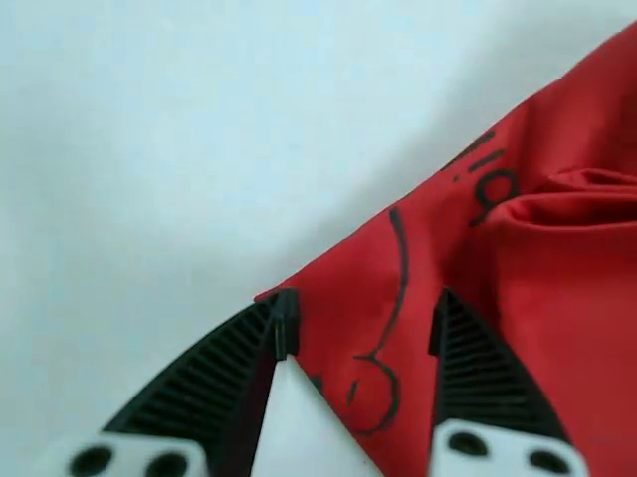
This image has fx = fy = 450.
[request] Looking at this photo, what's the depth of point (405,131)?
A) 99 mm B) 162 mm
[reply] B
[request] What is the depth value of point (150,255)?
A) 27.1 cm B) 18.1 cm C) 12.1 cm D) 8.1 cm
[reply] B
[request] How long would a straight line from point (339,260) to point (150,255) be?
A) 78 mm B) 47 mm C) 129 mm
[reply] A
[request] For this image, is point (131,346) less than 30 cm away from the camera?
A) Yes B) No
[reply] A
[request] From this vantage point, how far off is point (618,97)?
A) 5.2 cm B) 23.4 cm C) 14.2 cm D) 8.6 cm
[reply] C
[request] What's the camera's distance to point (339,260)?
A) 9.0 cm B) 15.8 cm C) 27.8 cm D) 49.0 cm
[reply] B
